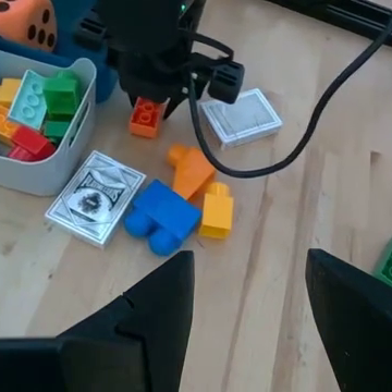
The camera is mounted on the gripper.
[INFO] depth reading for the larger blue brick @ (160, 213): 14.1 inches.
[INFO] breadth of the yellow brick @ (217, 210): 1.3 inches.
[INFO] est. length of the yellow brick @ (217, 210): 2.4 inches.
